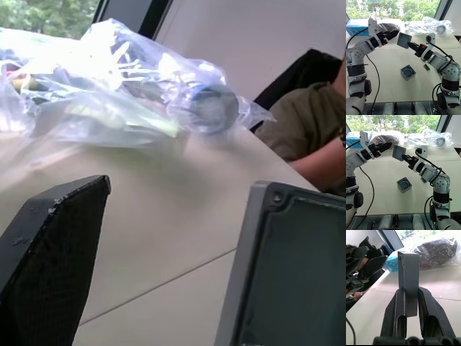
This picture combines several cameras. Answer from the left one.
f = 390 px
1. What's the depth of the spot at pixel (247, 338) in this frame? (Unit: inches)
4.9 inches
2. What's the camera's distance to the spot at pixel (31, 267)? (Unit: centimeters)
6.6 centimeters
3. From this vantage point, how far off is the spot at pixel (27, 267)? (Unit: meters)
0.065 meters
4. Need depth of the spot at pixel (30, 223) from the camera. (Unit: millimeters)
73 millimeters
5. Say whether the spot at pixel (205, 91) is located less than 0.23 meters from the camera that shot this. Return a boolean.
False
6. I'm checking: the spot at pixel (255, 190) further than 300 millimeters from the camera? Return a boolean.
False
